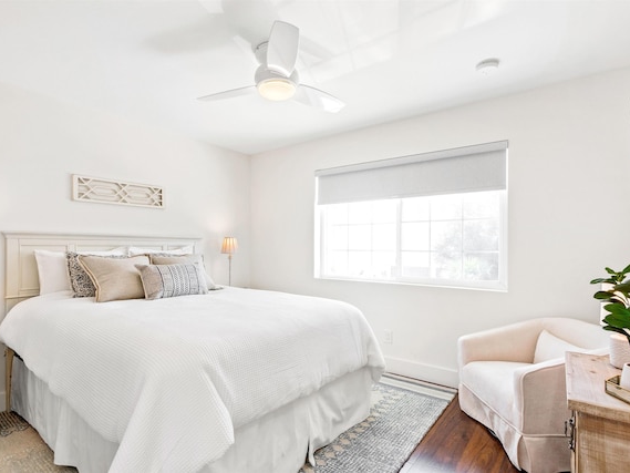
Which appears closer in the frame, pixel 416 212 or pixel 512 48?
pixel 512 48

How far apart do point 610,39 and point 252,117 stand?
259 cm

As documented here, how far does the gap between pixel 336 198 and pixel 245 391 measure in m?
2.55

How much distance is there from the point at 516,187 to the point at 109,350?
9.57 feet

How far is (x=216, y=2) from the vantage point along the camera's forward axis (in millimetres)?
1706

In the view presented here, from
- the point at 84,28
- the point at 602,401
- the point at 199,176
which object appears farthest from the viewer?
the point at 199,176

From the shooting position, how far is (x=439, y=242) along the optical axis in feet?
10.5

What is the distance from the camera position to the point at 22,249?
2587mm

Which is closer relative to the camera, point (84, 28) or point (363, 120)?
point (84, 28)

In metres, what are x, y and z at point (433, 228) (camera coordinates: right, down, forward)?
(1.08, -0.07, 3.25)

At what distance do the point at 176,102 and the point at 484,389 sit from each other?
3098 millimetres

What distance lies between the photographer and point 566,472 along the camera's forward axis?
5.98 feet

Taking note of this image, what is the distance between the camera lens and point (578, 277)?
2.53 m

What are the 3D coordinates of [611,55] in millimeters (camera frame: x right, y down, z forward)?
(1851, -1127, 2254)

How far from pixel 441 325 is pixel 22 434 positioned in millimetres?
3118

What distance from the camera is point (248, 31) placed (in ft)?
6.34

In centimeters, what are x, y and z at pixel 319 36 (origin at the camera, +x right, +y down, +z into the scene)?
(2, -113, 198)

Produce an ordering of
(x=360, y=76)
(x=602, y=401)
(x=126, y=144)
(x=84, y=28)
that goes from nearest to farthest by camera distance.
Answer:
(x=602, y=401)
(x=84, y=28)
(x=360, y=76)
(x=126, y=144)

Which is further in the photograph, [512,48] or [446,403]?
[446,403]

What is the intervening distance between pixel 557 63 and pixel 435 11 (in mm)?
1113

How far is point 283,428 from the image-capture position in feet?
5.92

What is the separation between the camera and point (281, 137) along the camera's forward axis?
12.7ft

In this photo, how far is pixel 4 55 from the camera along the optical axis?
2.17 metres
